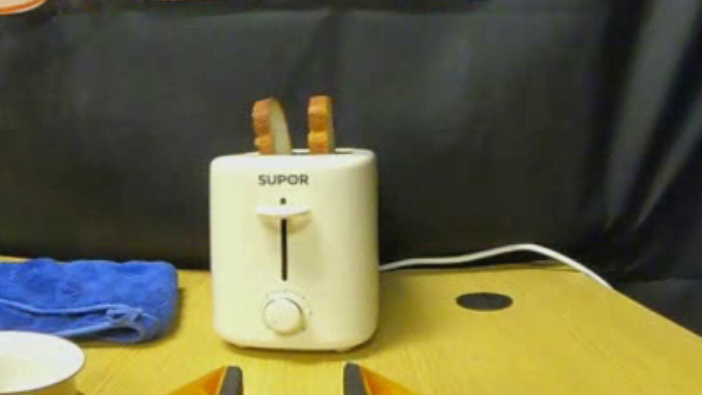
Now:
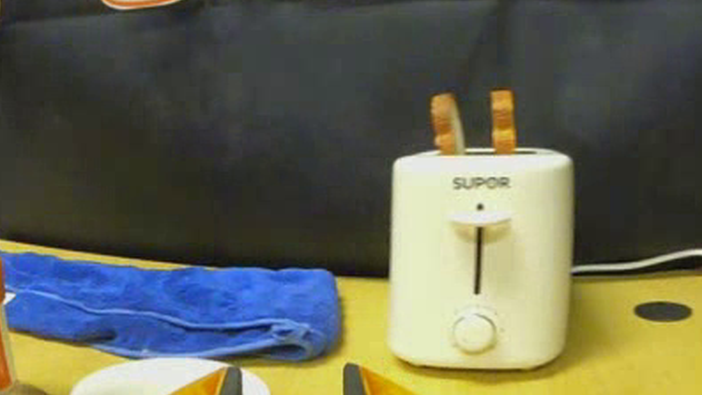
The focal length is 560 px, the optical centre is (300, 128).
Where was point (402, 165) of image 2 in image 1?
[219, 164]
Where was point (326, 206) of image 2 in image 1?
[166, 203]
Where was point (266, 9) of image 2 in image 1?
[113, 18]
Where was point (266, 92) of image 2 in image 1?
[109, 96]
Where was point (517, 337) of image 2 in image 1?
[326, 320]
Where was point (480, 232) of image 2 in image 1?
[284, 224]
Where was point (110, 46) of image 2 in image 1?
out of view
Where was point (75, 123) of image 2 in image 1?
out of view
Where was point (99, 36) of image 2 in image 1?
out of view
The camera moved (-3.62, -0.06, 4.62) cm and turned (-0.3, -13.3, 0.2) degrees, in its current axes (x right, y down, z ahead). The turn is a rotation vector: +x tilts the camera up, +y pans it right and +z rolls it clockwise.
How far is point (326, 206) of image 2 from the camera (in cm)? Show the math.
Match in image 1: (166, 203)
Lens distortion: too large to triangulate
Depth by eye ≈ 64.0 cm
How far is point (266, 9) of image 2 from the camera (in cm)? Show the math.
Match in image 1: (113, 18)
Lens distortion: too large to triangulate
Depth by eye ≈ 61.5 cm
